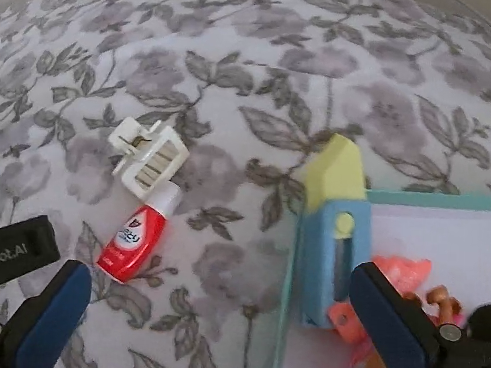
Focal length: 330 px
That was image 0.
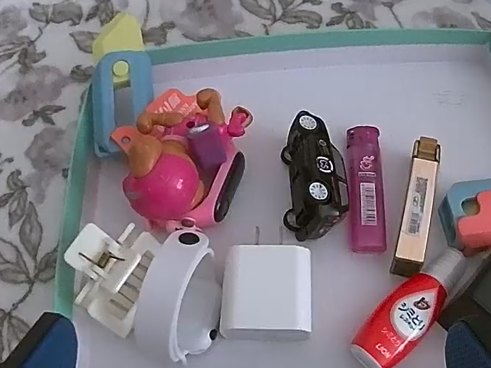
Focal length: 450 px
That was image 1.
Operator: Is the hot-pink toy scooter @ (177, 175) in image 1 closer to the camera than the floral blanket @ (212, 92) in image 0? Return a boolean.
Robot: True
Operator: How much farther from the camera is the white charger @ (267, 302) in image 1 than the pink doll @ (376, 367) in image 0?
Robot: 8.7 centimeters.
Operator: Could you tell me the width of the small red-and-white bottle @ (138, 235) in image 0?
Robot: 2.5 centimeters.
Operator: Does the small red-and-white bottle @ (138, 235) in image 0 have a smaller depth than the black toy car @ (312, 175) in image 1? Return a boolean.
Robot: True
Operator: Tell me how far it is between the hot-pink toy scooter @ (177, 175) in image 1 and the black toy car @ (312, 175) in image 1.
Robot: 6.9 centimeters.
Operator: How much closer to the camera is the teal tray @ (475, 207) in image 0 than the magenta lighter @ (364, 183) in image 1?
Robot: 8.2 centimeters.
